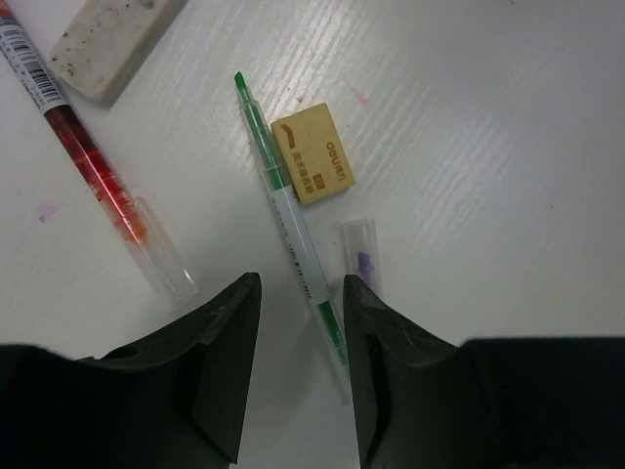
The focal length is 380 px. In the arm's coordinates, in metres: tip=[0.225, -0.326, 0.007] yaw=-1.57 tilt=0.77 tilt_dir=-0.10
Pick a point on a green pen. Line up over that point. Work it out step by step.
Green pen: pixel (278, 186)
Going straight down, the gripper lands at: (299, 279)
Offset right in the picture: about -0.008 m
Offset up in the picture: about 0.037 m
Picture right, in the arm's axes = (cos(yaw), sin(yaw)) = (cos(-1.57), sin(-1.57)) = (0.001, -1.000)
Picture up, in the arm's axes = (-sin(yaw), cos(yaw)) = (1.000, 0.001)
Move = offset right * picture right + offset up * picture up = -0.008 * (0.001, -1.000) + 0.037 * (1.000, 0.001) = (0.037, 0.008) m
New position = tip + move = (0.225, -0.326) + (0.037, 0.008) = (0.262, -0.318) m
Length of the move = sqrt(0.037^2 + 0.008^2) = 0.038 m
Lined up to begin with (within 0.02 m)? 0.038 >= 0.02, so no
